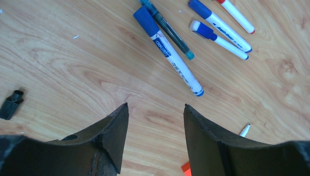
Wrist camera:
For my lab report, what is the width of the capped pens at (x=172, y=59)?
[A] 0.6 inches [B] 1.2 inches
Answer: A
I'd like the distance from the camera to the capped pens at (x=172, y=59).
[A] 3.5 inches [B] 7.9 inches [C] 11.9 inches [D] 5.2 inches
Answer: B
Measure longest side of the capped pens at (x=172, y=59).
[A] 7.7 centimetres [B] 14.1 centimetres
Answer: B
